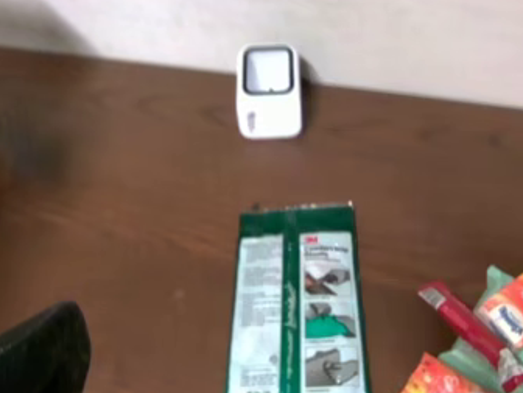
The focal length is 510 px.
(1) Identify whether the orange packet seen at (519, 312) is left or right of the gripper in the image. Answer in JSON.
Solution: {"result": "right"}
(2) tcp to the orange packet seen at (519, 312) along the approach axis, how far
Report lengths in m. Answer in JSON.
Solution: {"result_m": 0.303}
